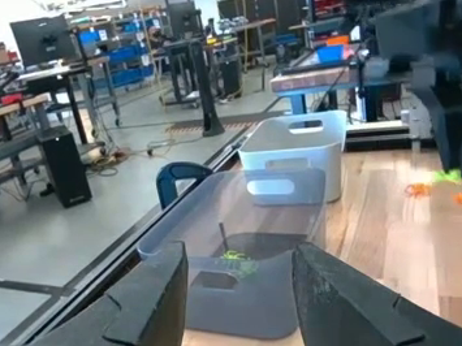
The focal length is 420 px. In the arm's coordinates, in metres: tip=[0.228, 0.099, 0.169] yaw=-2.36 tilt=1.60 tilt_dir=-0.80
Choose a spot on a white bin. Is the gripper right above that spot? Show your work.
White bin: at (290, 152)
Going straight down, the gripper lands: below the picture
Offset right in the picture ≈ 0.080 m
Offset up in the picture ≈ 0.431 m
Picture right, in the arm's axes = (cos(yaw), sin(yaw)) = (cos(-2.36), sin(-2.36)) = (-0.710, -0.704)
Picture up, in the arm's axes = (-sin(yaw), cos(yaw)) = (0.704, -0.710)
Move = offset right × picture right + offset up × picture up = 0.080 × (-0.710, -0.704) + 0.431 × (0.704, -0.710) = (0.247, -0.362) m
Target = tip + move = (0.228, 0.099) + (0.247, -0.362) = (0.475, -0.263) m
Distance to move = √(0.247² + (-0.362)²) = 0.438 m
Lined up (within 0.02 m)? 0.438 ≥ 0.02, so no
